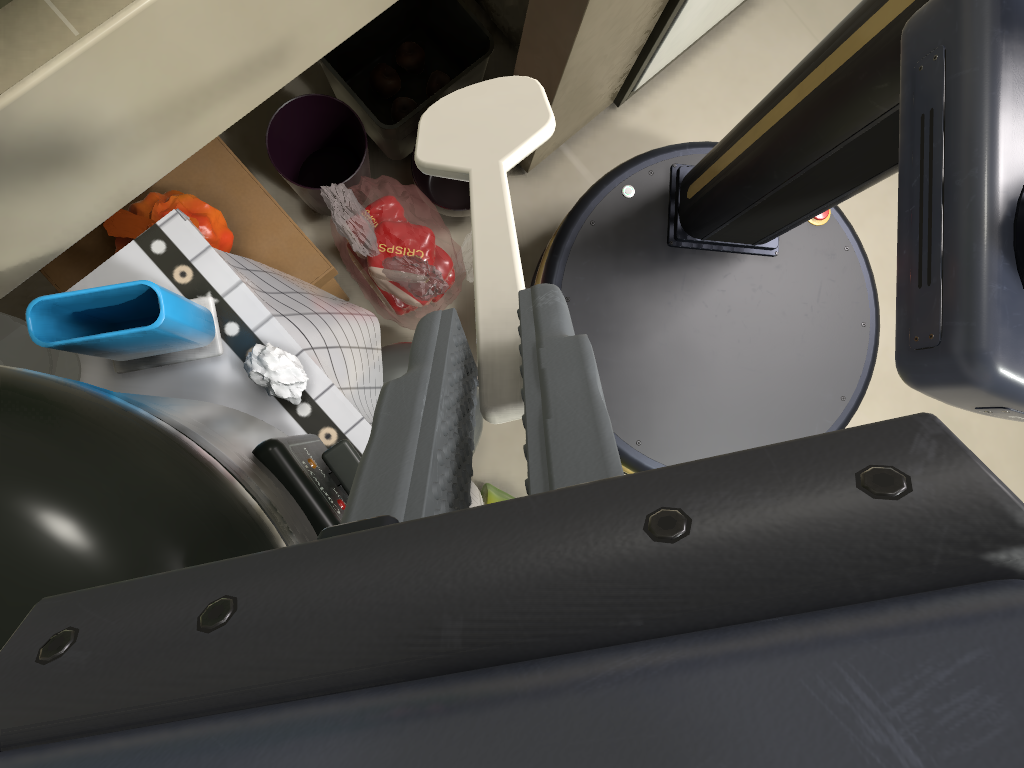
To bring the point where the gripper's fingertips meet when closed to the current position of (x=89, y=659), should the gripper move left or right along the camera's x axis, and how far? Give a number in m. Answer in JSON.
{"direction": "left", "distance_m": 0.043}

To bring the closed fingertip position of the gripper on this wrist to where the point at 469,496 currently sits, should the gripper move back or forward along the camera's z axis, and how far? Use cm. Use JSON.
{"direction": "back", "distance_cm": 3.7}

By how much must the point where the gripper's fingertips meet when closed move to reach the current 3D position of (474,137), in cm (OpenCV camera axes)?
(-1.1, -8.6, 8.9)

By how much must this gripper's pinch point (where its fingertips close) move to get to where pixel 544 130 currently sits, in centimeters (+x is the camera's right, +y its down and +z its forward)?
(1.6, -8.5, 7.9)

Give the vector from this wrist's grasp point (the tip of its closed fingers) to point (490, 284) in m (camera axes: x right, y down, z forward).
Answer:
(-0.003, -0.016, 0.023)

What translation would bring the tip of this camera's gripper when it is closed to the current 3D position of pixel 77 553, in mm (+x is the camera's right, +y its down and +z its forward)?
(-127, 64, 26)

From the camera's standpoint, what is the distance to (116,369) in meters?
0.424

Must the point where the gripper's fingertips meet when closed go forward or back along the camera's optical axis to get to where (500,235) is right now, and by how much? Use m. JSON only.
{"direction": "forward", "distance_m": 0.039}

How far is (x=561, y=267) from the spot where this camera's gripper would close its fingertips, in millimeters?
820

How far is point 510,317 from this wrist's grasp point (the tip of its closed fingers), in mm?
13

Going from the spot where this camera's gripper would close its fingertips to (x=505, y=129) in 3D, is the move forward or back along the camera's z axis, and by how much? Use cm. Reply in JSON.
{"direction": "forward", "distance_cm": 8.6}

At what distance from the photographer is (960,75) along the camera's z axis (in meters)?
0.406

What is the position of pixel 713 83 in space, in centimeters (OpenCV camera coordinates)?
(42.6, -63.6, 127.8)

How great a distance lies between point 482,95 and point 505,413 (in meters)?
0.183

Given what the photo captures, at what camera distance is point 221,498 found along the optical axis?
214mm

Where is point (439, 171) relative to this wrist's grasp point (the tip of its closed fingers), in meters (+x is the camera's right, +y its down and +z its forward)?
(-0.025, -0.070, 0.082)

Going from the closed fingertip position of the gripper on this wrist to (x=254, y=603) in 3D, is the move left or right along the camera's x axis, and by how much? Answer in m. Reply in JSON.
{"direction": "left", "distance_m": 0.025}

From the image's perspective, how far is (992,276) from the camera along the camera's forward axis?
15.16 inches
